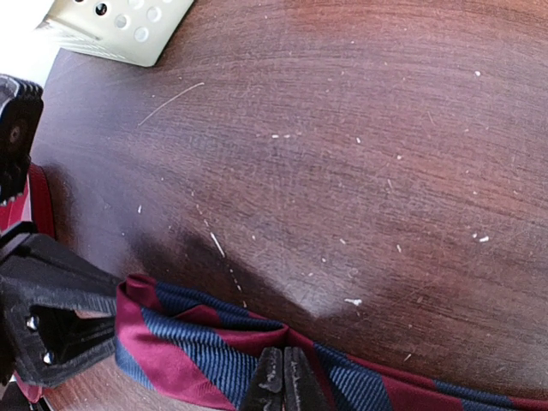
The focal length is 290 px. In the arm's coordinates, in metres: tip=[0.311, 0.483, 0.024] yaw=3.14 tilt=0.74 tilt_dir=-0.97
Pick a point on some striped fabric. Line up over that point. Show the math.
Striped fabric: at (191, 346)
Going straight down, the gripper lands at: (286, 357)
Gap right in the image ≈ -0.024 m
Gap up in the image ≈ 0.007 m
Image right, in the arm's axes = (cos(yaw), sin(yaw)) = (cos(3.14), sin(3.14)) = (-1.000, 0.002)
Image up, in the arm's axes = (-sin(yaw), cos(yaw)) = (-0.002, -1.000)
Move = gap right · image right + gap up · image up = -0.024 · (-1.000, 0.002) + 0.007 · (-0.002, -1.000) = (0.024, -0.007) m
Target = tip + move = (0.311, 0.483) + (0.024, -0.007) = (0.335, 0.476) m
Length of the move = √(0.024² + (-0.007)²) = 0.025 m
Already lined up (within 0.02 m)? 0.025 ≥ 0.02, so no
